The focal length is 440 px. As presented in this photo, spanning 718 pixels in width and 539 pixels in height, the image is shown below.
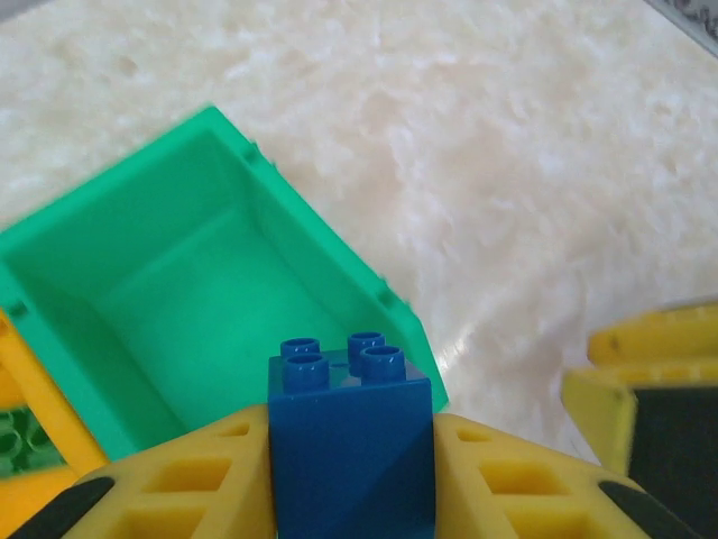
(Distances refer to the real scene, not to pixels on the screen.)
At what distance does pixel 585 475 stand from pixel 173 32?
0.360 metres

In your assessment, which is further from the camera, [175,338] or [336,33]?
[336,33]

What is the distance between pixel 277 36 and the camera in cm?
32.1

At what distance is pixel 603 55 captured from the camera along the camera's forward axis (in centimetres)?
34.2

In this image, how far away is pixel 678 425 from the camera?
0.131 m

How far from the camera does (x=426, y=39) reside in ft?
1.088

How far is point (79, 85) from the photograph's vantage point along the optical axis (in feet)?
0.964

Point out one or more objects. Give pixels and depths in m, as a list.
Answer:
- green container (191, 281): 0.257 m
- blue lego (348, 416): 0.082 m

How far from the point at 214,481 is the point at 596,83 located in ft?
1.241

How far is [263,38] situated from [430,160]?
152 mm

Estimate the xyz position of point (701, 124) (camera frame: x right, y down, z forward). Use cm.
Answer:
(26.4, -11.2, 32.9)

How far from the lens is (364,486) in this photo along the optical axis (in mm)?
83

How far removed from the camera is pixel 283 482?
0.081 metres

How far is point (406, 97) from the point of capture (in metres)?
0.313

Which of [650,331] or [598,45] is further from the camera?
[598,45]

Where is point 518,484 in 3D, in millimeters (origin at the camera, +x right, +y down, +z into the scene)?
(28, 35, 72)

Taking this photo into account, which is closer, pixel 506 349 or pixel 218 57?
pixel 506 349

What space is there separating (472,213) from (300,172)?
11.6cm
